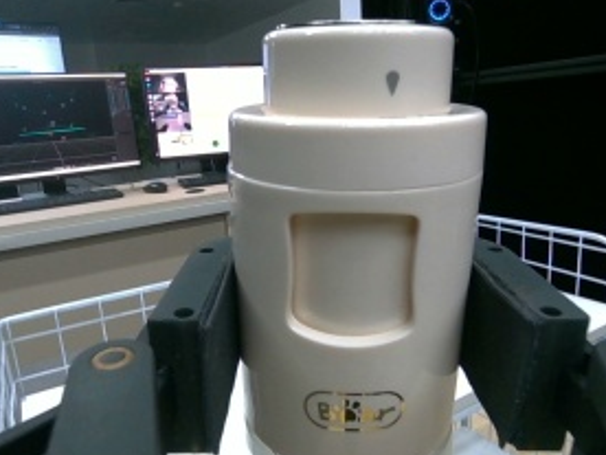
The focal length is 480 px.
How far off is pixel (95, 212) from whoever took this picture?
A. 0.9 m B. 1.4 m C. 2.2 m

B. 1.4 m

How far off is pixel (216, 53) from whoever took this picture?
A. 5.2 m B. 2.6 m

A. 5.2 m

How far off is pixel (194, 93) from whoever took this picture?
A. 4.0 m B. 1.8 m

B. 1.8 m

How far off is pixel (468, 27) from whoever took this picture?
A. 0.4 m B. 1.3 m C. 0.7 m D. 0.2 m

B. 1.3 m

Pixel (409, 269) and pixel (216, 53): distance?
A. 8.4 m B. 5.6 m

B. 5.6 m

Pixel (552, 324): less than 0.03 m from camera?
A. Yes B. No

B. No

